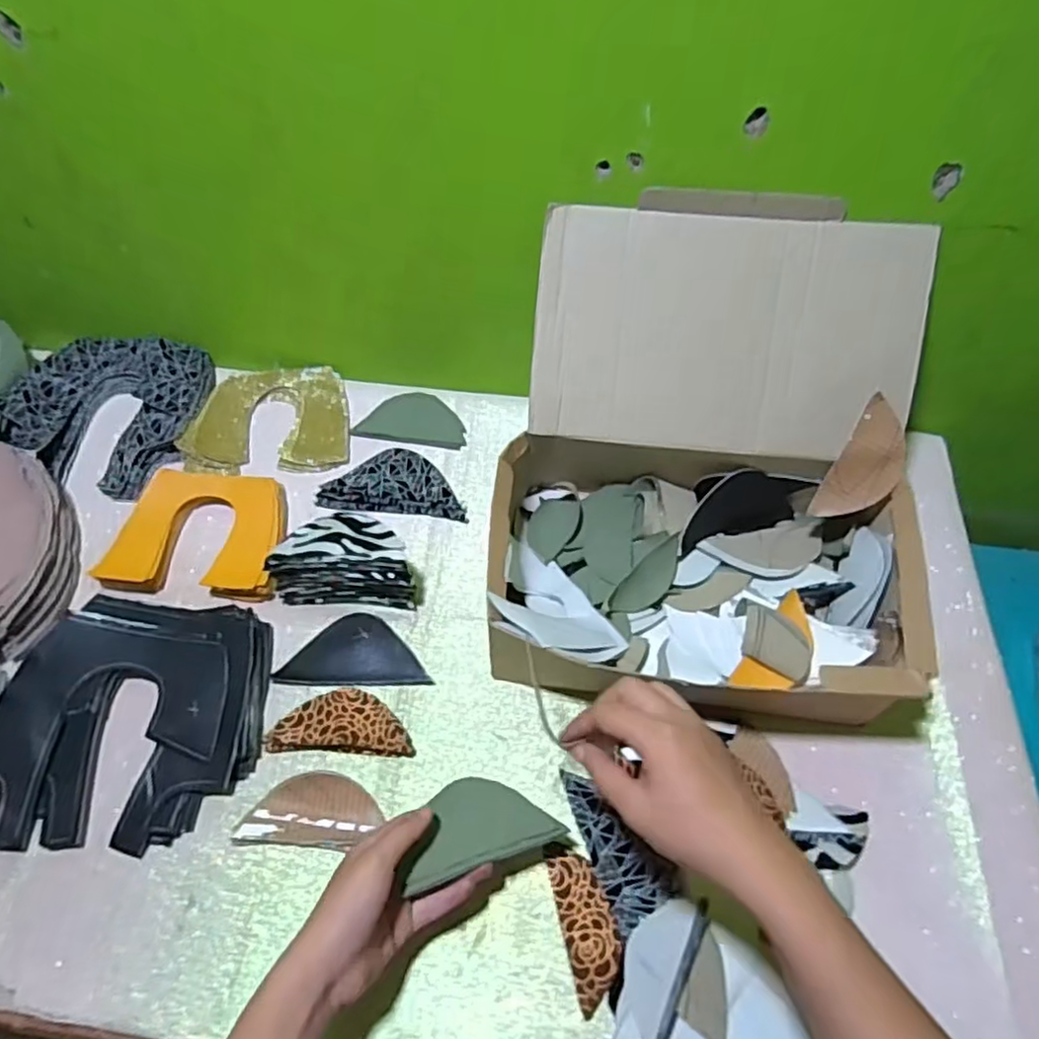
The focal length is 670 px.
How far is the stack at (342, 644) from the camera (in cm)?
59.2
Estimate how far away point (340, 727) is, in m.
0.55
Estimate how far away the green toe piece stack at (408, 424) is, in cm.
73.8
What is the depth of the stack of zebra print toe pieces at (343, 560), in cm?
59.8
